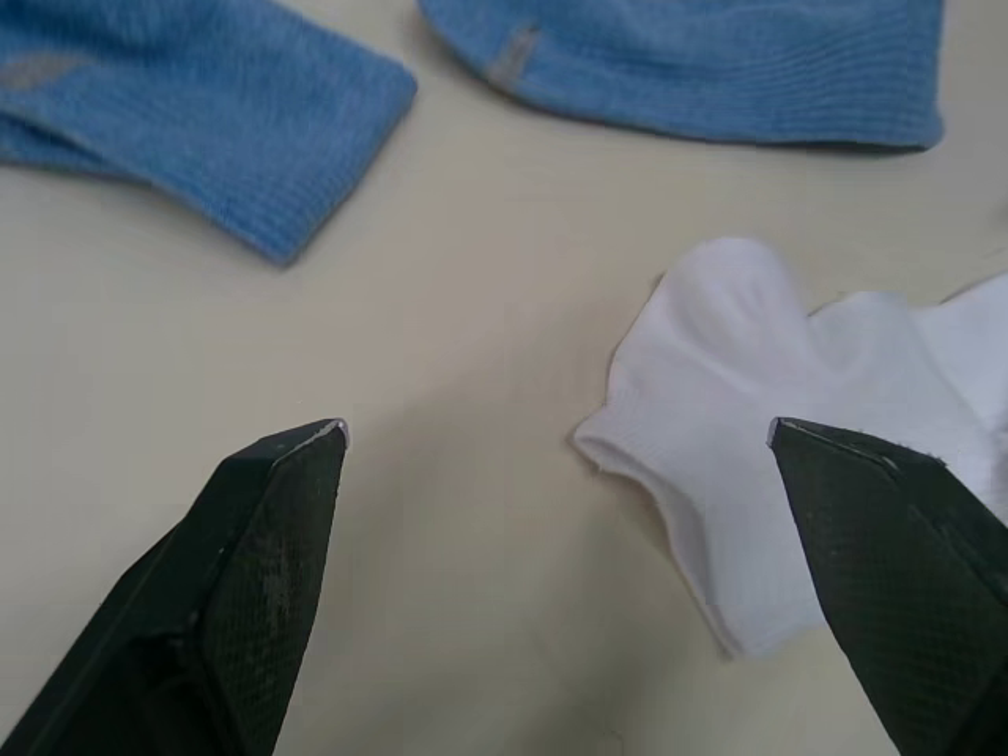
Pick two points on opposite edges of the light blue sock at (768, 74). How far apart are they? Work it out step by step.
Physical size ≈ 16.1 cm
Opposite edges: (478, 74), (936, 74)
Size in pixels = 936 - 478 = 458 px
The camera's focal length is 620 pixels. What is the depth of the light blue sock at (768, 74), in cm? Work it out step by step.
Distance from the camera = focal length * physical size / size in pixels = 620 * 16.1 / 458 = 21.8 cm
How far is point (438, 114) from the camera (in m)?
0.20
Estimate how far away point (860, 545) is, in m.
0.08
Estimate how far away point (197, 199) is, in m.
0.14
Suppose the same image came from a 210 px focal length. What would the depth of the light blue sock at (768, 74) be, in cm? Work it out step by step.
Distance from the camera = focal length * physical size / size in pixels = 210 * 16.1 / 458 = 7.4 cm
